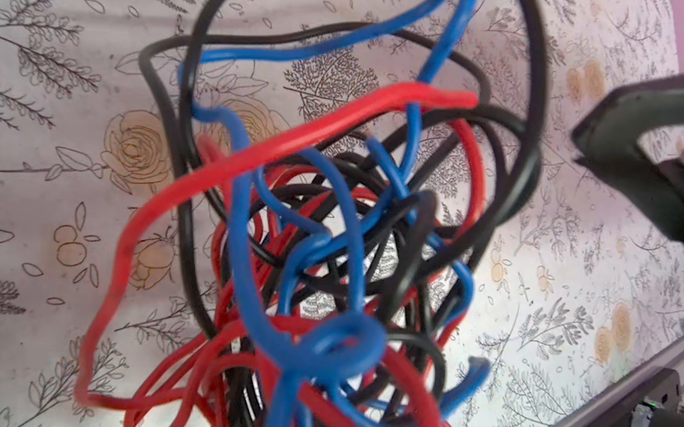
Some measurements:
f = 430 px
<question>How far from the camera would you say the spot at pixel (20, 249) is in cm? Round it.</question>
<answer>Roughly 13 cm.</answer>
<question>How far into the scene is the spot at pixel (41, 226), counting from the camera in cm? Round it.</question>
<answer>13 cm or so.</answer>
<question>I'm wondering how far the spot at pixel (233, 8) is from the spot at pixel (41, 226). (in cm) Round it.</question>
<answer>11 cm or so.</answer>
<question>How distant is the spot at pixel (544, 7) from the spot at pixel (133, 104) in cm? Round it.</question>
<answer>It's about 33 cm.</answer>
<question>Estimate the camera's range to the spot at pixel (544, 7). (in cm) Round it.</question>
<answer>35 cm.</answer>
<question>Tell me how far it is between the spot at pixel (350, 53) and the spot at pixel (20, 249). (in cm) Round it.</question>
<answer>Looks like 16 cm.</answer>
